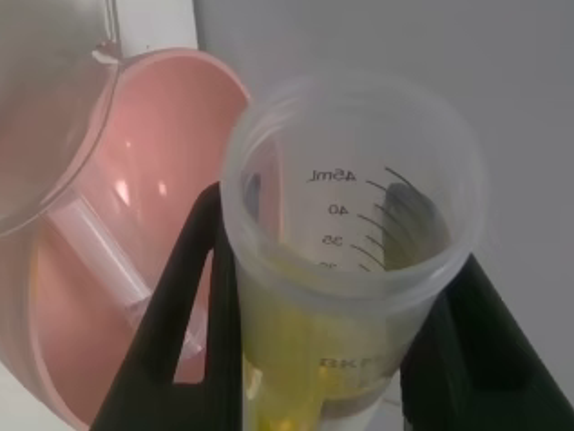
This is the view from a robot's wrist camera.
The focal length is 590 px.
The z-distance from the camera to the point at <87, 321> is twenty-six centimetres.
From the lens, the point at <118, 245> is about twenty-six centimetres away.
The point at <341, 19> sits thirty centimetres from the camera.
